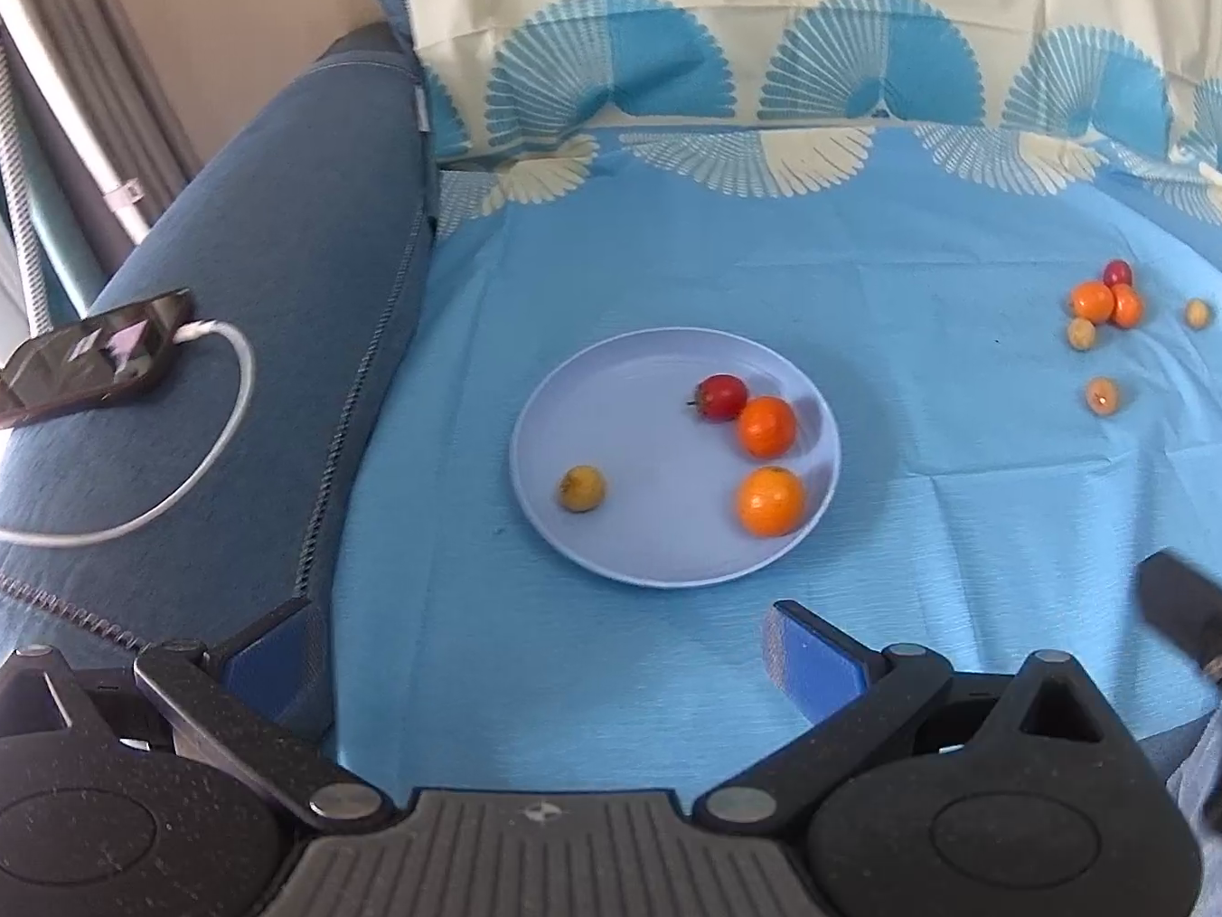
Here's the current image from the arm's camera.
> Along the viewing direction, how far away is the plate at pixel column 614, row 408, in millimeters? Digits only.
440
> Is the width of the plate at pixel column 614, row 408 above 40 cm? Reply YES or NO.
NO
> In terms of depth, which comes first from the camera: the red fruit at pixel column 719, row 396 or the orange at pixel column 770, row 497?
orange
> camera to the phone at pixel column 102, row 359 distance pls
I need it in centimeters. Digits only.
31.1
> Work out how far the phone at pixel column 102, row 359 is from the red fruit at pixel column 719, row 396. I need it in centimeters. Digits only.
37.0
